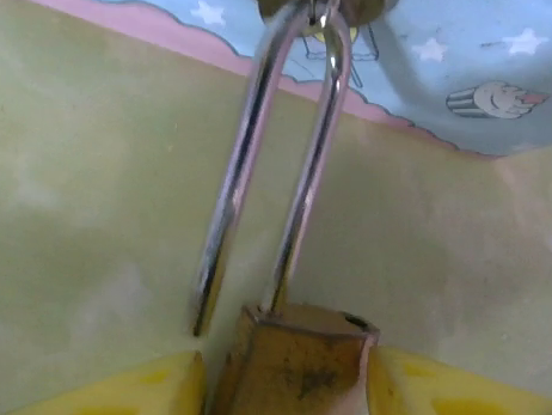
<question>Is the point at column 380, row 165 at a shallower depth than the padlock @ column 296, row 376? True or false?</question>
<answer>false</answer>
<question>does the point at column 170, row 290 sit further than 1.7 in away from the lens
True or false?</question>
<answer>true</answer>
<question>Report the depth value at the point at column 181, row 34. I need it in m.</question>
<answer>Maybe 0.096 m.</answer>
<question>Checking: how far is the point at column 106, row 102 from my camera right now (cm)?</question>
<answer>I'd say 9.7 cm.</answer>
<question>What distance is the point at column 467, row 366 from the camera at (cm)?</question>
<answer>Roughly 12.4 cm.</answer>
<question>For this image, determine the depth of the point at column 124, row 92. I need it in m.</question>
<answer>Its depth is about 0.098 m.</answer>
